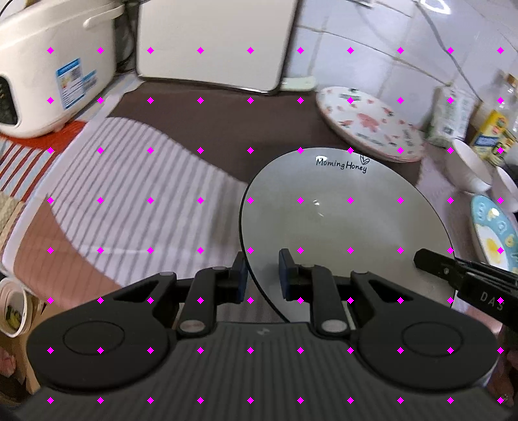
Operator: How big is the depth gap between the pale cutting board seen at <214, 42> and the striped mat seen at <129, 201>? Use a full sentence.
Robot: With the striped mat seen at <129, 201> set to zero depth, the pale cutting board seen at <214, 42> sits at 105 mm.
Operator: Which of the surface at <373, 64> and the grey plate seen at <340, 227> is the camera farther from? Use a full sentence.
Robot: Comparing how far the surface at <373, 64> and the grey plate seen at <340, 227> are from the camera, the farther is the surface at <373, 64>.
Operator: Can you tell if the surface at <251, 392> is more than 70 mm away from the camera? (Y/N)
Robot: N
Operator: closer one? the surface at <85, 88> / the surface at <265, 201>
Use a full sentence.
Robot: In this photo, of the surface at <85, 88> and the surface at <265, 201>, the one closer to the camera is the surface at <265, 201>.
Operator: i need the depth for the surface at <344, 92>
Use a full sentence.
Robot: The z-distance from the camera to the surface at <344, 92> is 398 mm.
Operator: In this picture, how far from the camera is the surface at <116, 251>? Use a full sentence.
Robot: The distance between the lens and the surface at <116, 251> is 184 mm.
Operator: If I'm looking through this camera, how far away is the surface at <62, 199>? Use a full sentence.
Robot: In camera coordinates, the surface at <62, 199> has a depth of 199 mm.
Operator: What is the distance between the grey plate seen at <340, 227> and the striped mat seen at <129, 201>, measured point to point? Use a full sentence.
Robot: Taking depth into account, the grey plate seen at <340, 227> and the striped mat seen at <129, 201> are 205 mm apart.
